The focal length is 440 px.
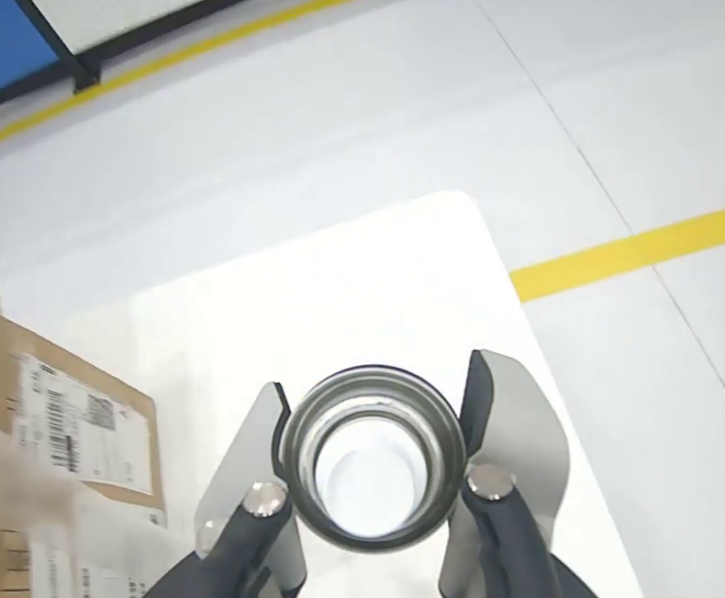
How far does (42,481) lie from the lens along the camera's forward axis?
0.28 meters

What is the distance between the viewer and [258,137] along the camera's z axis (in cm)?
161.4

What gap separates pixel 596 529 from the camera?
0.926 ft

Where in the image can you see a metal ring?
[298, 460]

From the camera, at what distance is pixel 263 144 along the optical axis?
5.214ft

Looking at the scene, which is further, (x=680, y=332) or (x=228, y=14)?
(x=228, y=14)

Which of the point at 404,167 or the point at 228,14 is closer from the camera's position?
the point at 404,167

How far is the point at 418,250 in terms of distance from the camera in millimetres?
440

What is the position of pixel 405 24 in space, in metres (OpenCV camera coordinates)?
(0.159, -1.026, 1.799)

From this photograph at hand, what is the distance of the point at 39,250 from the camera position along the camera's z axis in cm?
155.9

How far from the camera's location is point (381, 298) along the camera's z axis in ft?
1.38

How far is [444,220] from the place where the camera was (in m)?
0.45

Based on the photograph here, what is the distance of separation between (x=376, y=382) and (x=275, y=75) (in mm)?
1905

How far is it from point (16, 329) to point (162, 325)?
164mm

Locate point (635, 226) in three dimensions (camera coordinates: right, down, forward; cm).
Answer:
(70.5, -18.4, 113.0)

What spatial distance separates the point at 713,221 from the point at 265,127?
1399 mm

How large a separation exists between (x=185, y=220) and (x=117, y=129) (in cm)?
64.6

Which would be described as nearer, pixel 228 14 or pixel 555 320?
pixel 555 320
